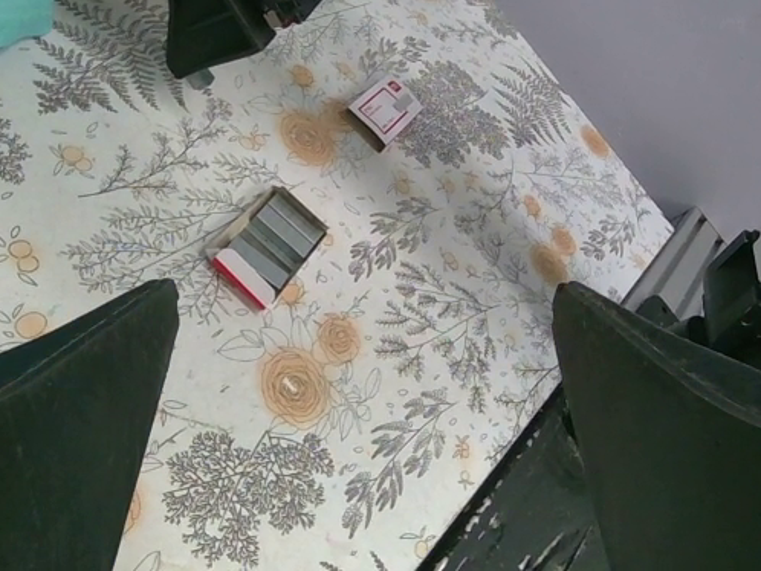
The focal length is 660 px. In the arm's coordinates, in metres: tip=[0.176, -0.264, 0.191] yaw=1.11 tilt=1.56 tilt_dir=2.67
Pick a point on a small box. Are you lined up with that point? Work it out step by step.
Small box: at (262, 249)
Where the gripper would land if it went straight down: (128, 492)
Error right in the picture: about 0.040 m
Error up in the picture: about 0.133 m
Picture right, in the arm's axes = (cos(yaw), sin(yaw)) = (cos(1.11), sin(1.11)) = (0.445, 0.896)
Picture up, in the arm's axes = (-sin(yaw), cos(yaw)) = (-0.896, 0.445)
Move = error right * picture right + error up * picture up = 0.040 * (0.445, 0.896) + 0.133 * (-0.896, 0.445) = (-0.101, 0.095) m
New position = tip + move = (0.176, -0.264) + (-0.101, 0.095) = (0.075, -0.169) m
Length of the move = sqrt((-0.101)^2 + 0.095^2) = 0.139 m
Lined up (within 0.02 m)? 0.139 >= 0.02, so no
